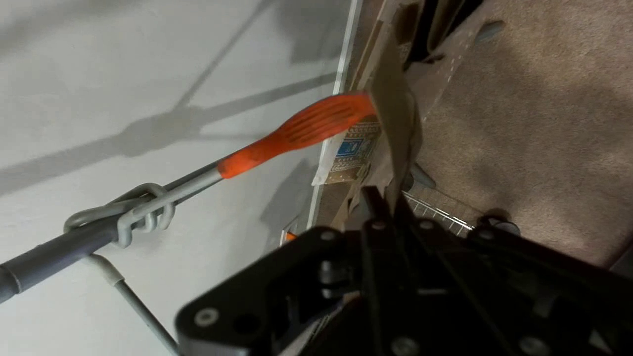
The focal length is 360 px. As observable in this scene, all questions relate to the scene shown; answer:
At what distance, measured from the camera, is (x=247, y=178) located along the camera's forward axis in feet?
3.034

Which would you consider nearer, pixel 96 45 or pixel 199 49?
pixel 96 45

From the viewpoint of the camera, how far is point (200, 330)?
8.1 centimetres

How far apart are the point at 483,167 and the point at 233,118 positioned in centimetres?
88.7

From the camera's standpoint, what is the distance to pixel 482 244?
117 mm

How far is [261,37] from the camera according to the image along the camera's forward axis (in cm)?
76.8

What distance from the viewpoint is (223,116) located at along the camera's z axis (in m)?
0.742

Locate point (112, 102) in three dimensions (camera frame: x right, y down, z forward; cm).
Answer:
(-28.1, -10.4, 49.4)

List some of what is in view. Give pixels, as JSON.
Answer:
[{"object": "orange hook", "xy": [321, 121]}]

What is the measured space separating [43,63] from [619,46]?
129.6 cm

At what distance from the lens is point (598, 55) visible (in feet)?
3.348

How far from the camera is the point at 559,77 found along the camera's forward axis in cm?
107.4

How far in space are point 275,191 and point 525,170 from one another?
82.3 cm

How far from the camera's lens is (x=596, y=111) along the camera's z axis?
3.501ft

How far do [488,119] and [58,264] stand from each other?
3.936 ft

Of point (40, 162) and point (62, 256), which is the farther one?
point (40, 162)

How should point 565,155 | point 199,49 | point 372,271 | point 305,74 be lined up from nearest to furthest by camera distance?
point 372,271 → point 199,49 → point 305,74 → point 565,155

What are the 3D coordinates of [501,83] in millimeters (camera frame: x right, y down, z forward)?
(572, -298, 1139)
